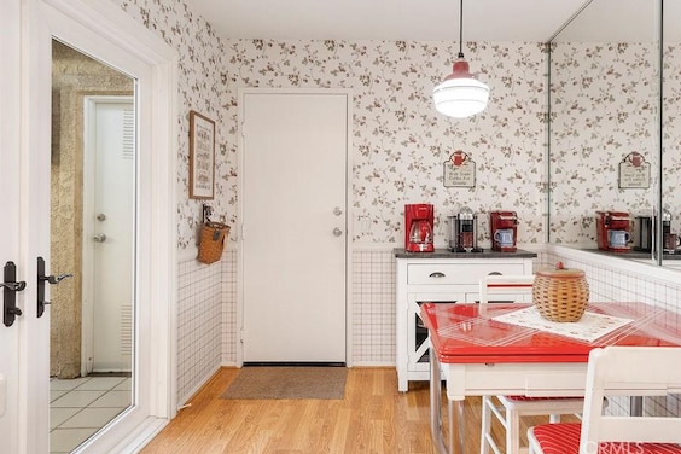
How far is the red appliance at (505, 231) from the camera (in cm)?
334.0
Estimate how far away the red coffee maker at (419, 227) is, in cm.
325.4
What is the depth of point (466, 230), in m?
3.273
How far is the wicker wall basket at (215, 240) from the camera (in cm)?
301.2
